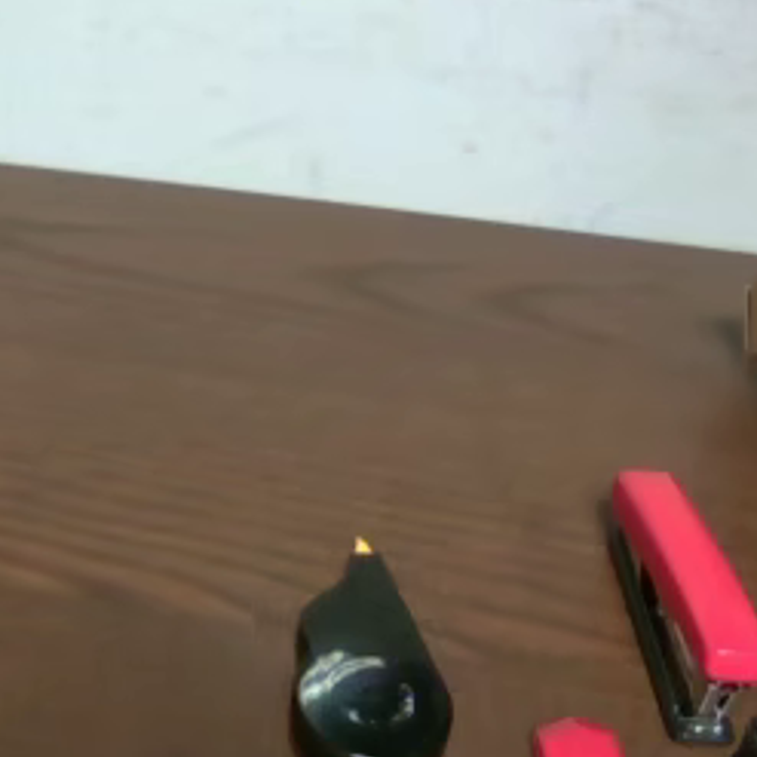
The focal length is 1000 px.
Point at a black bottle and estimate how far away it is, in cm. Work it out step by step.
Pixel: (369, 691)
Endpoints: (293, 707), (425, 644)
Size in the image = √((425 - 293)² + (707 - 644)²) = 146 px
Actual size ≈ 4.3 cm
Distance = focal length × actual size / size in the image = 1000 × 4.3 / 146 = 29.5 cm
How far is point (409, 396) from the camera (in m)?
0.444
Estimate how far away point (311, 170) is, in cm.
60.8
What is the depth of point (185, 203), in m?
0.601
